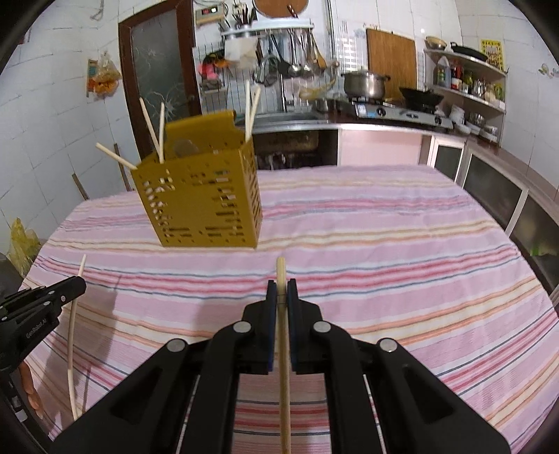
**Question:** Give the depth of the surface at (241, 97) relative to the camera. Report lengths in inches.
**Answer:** 49.9 in

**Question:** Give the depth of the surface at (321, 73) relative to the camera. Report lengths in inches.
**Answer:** 45.0 in

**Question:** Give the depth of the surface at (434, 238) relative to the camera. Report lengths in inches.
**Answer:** 9.8 in

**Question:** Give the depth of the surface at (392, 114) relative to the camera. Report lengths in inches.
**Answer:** 35.7 in

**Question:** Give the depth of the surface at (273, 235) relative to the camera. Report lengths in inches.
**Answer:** 11.5 in

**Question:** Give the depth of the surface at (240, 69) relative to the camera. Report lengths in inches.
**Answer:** 44.0 in

